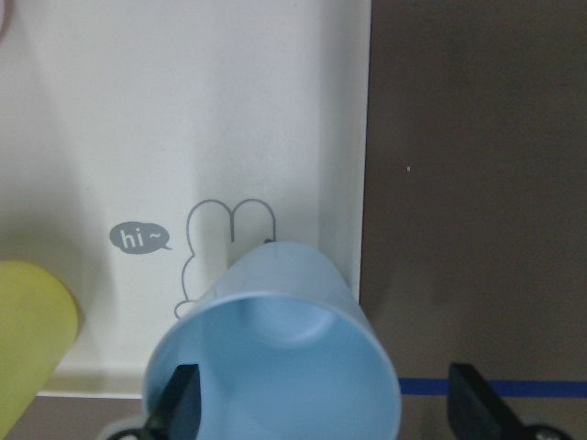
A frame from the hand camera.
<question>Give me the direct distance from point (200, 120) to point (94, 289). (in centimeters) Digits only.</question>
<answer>9.9</answer>
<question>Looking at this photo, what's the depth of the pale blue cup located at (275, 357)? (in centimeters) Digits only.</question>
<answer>19.7</answer>
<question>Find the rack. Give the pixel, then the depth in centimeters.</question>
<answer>no rack in this image</answer>
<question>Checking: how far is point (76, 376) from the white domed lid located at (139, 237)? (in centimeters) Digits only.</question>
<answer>not found</answer>
